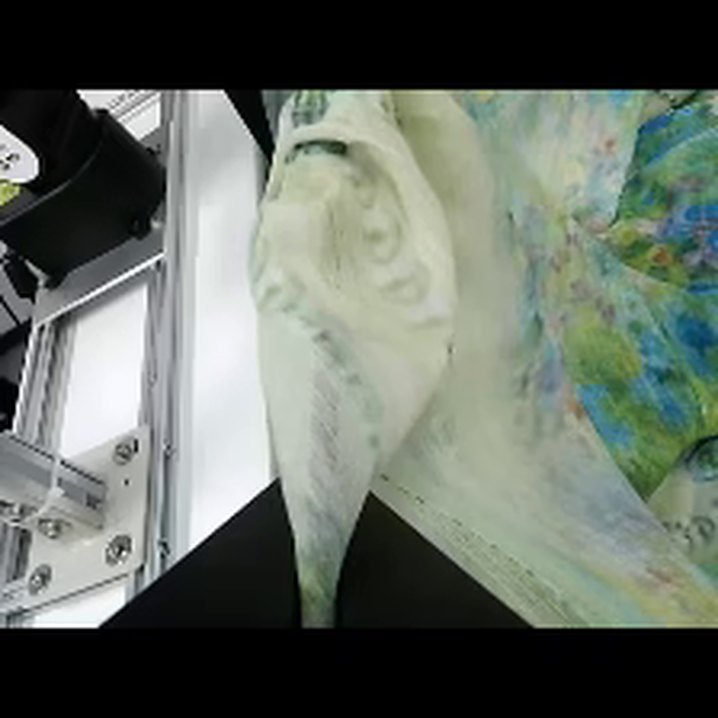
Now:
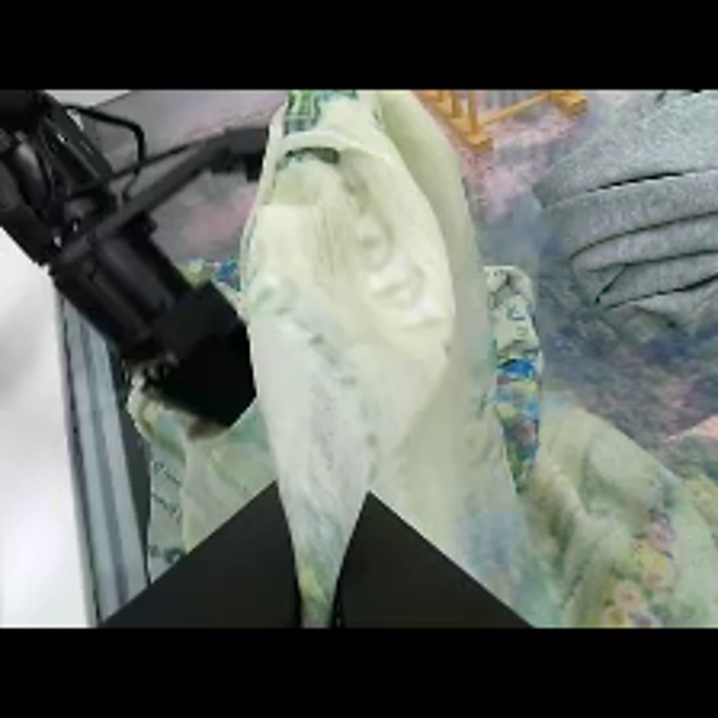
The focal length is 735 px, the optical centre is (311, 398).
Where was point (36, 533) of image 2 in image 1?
[218, 333]
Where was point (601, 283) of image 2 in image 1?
out of view
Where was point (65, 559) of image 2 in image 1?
[243, 356]
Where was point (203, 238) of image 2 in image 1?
out of view
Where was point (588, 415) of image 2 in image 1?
out of view
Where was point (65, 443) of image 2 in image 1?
[247, 241]
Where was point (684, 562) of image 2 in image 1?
out of view
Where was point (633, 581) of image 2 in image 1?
out of view
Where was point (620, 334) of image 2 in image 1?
out of view
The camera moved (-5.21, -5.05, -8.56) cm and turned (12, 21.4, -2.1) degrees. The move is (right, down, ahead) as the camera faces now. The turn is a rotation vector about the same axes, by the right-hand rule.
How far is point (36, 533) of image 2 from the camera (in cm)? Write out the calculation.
In image 1: (218, 333)
Lens distortion: small
Corrected for the turn = (218, 333) rotated by (-12, -21.4, 2.1) degrees = (-92, 482)
Parallax in x = -92 - 36 = -128 px
Pixels from centre = -92 - 311 = -403 px
Depth = (focal length × move right - pixels from centre × move ahead) / parallax = (735 × (-5.21) - (-403) × (-8.56)) / (-128) = (-3829.35 - 3449.68) / (-128) = -7279.03 / (-128) = 56.9 cm
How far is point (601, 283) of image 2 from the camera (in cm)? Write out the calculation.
In image 1: out of view, so can't triangulate
Depth ≈ 59.8 cm
